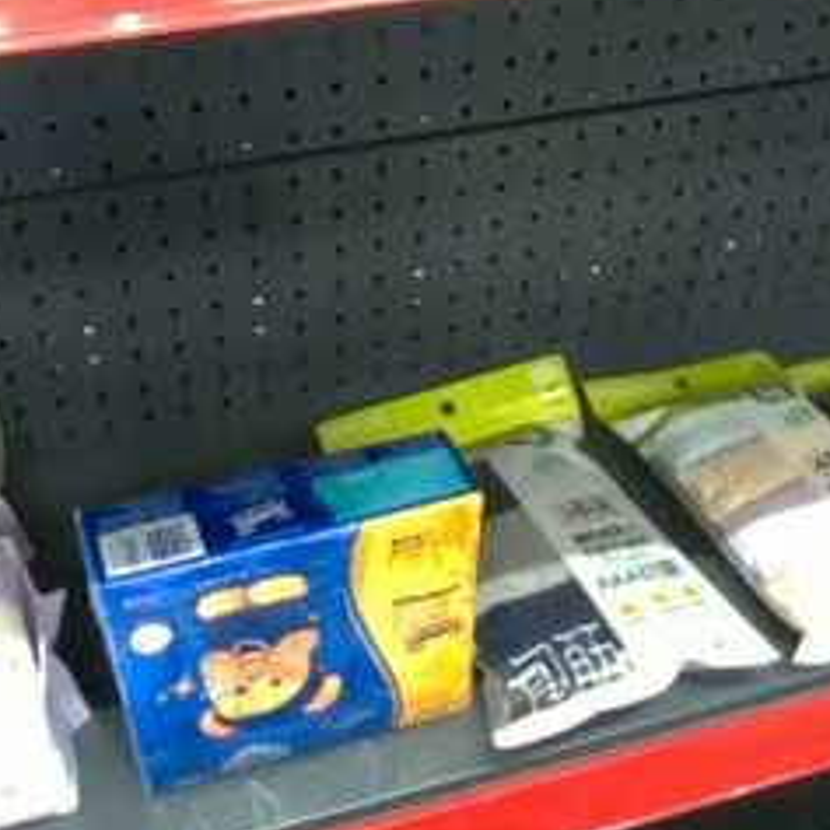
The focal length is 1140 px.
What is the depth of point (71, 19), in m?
0.225
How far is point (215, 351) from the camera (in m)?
0.671
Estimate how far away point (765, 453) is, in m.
0.652
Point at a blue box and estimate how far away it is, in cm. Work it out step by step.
Location: (281, 611)
Endpoints: (111, 655), (471, 565)
Size in the image = sqrt((471 - 111)**2 + (655 - 565)**2) = 371 px
Real size ~ 15.4 cm
Distance from the camera = focal length * real size / size in the image = 1140 * 15.4 / 371 = 47.3 cm
